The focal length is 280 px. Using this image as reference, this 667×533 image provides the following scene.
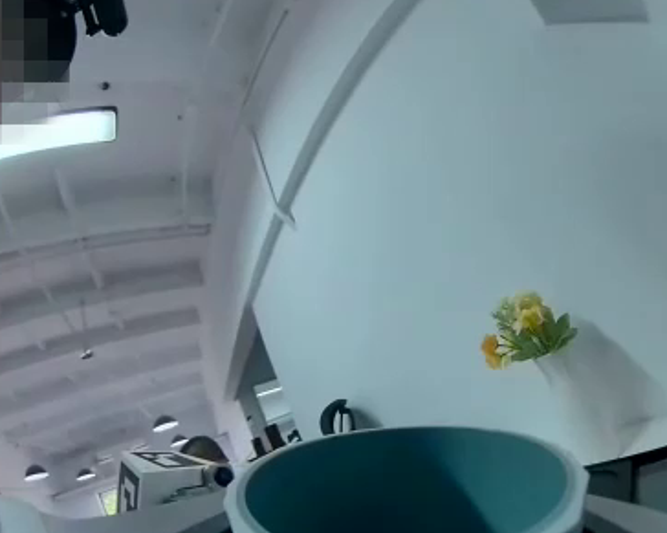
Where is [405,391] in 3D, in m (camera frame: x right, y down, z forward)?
(0.233, 0.417, 0.844)

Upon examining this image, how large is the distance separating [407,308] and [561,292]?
1.505 feet

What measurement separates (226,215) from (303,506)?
252.2cm

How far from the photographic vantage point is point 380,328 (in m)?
0.938

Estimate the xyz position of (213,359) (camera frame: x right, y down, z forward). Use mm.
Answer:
(-1927, 1354, 4200)

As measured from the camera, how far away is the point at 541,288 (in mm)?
481

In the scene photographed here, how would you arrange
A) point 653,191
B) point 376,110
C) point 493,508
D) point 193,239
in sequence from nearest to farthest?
1. point 493,508
2. point 653,191
3. point 376,110
4. point 193,239

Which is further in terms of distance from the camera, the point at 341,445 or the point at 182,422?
the point at 182,422

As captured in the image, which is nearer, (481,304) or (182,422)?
(481,304)

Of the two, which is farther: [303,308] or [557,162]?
[303,308]

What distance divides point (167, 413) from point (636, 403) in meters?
6.968

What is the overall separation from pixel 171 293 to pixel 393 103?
3.986m

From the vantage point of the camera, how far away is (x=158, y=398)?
5187 millimetres

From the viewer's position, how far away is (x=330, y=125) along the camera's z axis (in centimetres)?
115.0

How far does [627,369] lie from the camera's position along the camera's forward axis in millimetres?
307

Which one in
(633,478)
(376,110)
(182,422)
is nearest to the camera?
(633,478)

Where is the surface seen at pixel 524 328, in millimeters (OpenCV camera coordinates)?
(309, 90, 372)

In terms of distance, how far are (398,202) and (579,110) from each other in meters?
0.535

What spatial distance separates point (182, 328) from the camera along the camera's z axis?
470.7cm

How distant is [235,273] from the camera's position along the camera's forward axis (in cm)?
228.7

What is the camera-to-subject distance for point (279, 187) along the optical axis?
4.751 ft

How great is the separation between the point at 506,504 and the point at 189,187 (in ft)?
10.028

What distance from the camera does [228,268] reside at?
2481 millimetres
